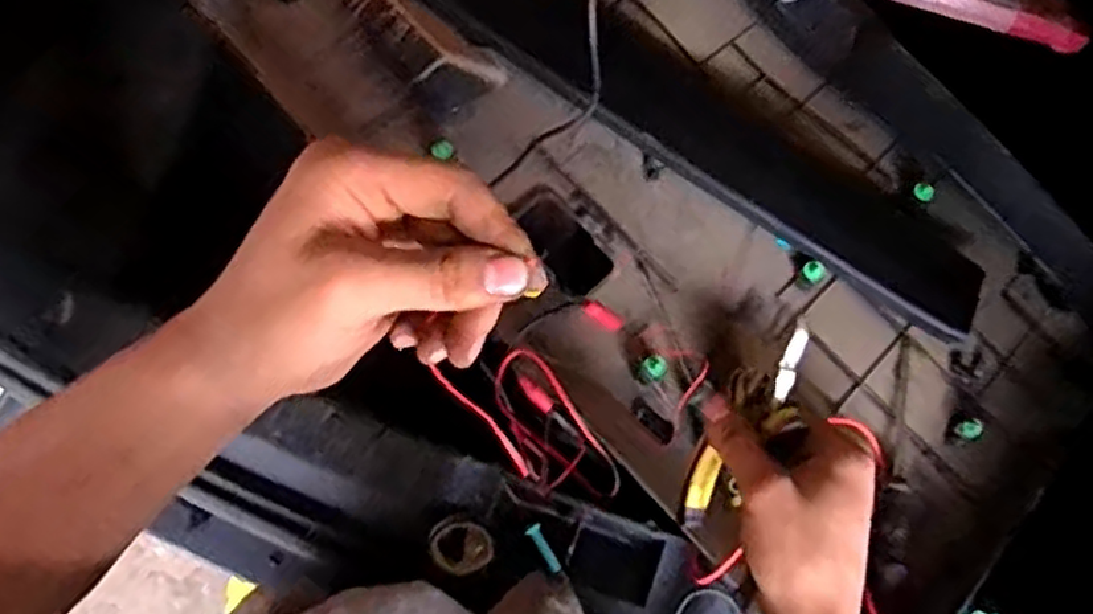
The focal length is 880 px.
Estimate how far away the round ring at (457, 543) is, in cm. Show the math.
Endpoints: (426, 547), (495, 547)
Physical size ≈ 5.6 cm
Apparent size = 495 − 426 = 69 px
Depth = focal length × physical size ÷ apparent size = 880 × 5.6 ÷ 69 = 71.4 cm
